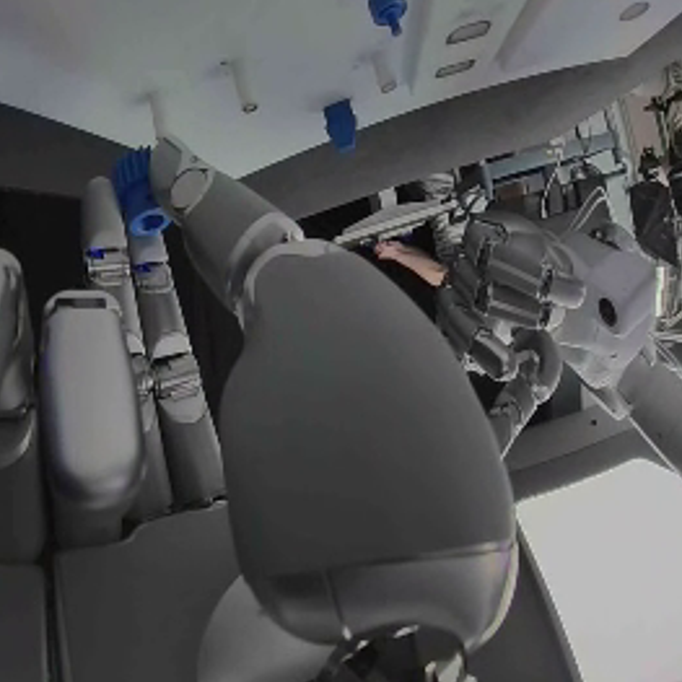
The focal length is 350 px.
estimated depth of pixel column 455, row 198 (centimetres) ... 162.4
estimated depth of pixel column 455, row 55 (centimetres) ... 16.9
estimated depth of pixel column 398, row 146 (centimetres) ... 37.1
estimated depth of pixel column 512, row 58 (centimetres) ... 18.9
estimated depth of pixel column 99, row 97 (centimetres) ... 10.5
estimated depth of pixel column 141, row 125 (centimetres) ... 14.2
